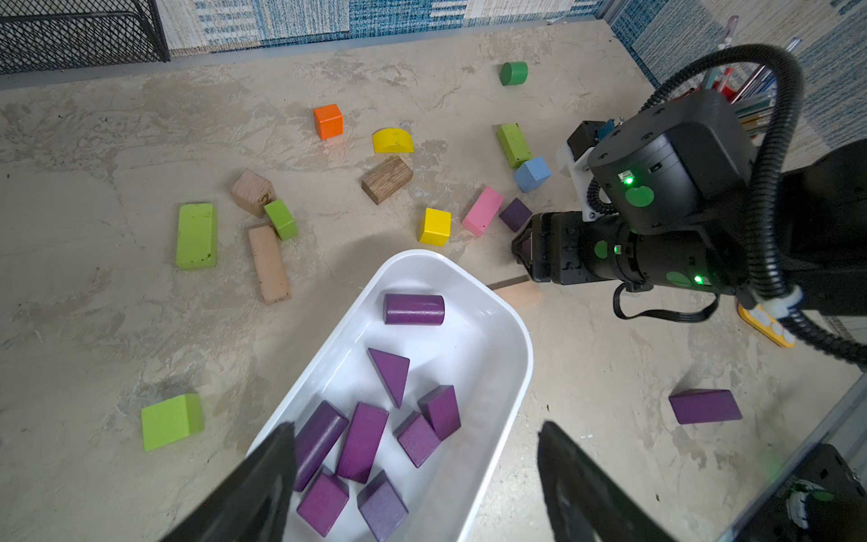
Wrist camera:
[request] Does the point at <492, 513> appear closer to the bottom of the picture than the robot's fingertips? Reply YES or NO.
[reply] YES
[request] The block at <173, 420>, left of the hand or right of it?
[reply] left
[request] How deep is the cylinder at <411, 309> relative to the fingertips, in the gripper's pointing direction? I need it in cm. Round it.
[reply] about 18 cm
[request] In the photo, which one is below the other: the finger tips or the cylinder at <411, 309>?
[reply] the finger tips
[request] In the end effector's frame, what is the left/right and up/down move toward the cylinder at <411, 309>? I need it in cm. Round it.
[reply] left: 1 cm, down: 8 cm
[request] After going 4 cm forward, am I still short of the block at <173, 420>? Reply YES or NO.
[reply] YES
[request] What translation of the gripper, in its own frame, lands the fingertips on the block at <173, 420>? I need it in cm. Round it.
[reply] left: 19 cm, down: 12 cm, forward: 9 cm
